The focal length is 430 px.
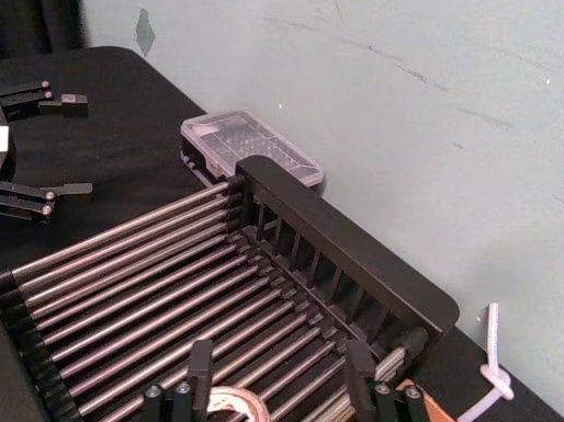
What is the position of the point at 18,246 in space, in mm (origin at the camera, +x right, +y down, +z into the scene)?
(-245, 33, 389)

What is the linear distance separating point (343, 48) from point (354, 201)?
0.478ft

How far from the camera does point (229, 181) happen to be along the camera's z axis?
1.217 ft

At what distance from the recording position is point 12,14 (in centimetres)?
78.2

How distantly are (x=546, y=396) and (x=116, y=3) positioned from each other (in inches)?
32.39

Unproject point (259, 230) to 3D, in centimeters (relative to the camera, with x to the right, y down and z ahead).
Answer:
(-2.1, 1.8, 39.6)

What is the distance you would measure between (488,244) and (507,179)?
0.186ft

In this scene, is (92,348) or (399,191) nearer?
(92,348)

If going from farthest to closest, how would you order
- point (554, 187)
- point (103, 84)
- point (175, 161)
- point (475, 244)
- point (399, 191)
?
point (103, 84), point (175, 161), point (399, 191), point (475, 244), point (554, 187)

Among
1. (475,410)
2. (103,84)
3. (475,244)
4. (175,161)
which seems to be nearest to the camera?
(475,410)

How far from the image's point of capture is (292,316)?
363mm

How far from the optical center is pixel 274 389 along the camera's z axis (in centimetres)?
30.4

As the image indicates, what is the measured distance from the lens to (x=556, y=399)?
0.34 meters

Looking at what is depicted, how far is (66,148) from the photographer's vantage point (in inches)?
20.20

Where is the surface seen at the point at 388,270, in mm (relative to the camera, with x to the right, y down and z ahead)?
(74, 41, 302)

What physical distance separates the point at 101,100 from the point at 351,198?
0.40m

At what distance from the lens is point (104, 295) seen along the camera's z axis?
344mm

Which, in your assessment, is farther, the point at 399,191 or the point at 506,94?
the point at 399,191

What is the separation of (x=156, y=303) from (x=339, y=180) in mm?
221

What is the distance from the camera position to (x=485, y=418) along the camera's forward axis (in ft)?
1.05

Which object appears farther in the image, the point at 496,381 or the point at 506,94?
the point at 496,381

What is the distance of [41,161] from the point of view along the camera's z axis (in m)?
0.49

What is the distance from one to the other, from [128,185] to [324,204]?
0.24 metres
